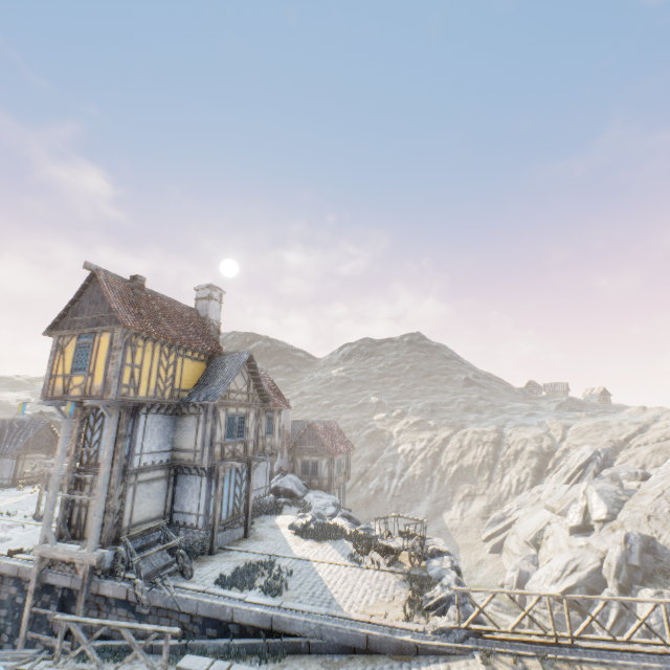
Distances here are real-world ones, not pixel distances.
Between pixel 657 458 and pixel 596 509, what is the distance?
65.7 ft

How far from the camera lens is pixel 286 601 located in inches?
462

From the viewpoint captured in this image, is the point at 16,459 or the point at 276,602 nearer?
the point at 276,602

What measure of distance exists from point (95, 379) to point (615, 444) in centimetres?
6447

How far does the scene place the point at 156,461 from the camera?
16188 millimetres

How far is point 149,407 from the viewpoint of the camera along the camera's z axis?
16.0 metres

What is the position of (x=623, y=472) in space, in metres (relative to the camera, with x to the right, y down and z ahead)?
(27.85, 13.29, 32.34)

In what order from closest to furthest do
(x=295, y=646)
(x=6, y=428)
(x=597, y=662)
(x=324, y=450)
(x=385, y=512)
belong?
(x=597, y=662), (x=295, y=646), (x=324, y=450), (x=6, y=428), (x=385, y=512)

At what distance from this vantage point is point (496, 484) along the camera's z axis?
4909 centimetres

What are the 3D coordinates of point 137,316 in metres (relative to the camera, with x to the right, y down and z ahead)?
(-9.02, -0.84, 15.30)

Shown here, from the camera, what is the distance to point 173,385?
658 inches

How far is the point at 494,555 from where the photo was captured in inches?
1433

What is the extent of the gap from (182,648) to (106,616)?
381 cm

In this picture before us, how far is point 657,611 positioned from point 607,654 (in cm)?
1854

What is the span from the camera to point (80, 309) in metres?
15.5

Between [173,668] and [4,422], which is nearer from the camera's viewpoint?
[173,668]

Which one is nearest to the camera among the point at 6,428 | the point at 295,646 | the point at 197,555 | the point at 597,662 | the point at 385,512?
the point at 597,662

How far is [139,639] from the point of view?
1224 cm

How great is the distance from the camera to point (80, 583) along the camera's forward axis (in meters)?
13.2

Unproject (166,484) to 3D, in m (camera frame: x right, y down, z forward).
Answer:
(-8.37, 7.43, 16.69)

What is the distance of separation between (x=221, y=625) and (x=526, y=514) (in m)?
39.9

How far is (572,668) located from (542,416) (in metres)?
80.2

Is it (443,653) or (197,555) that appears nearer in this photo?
(443,653)
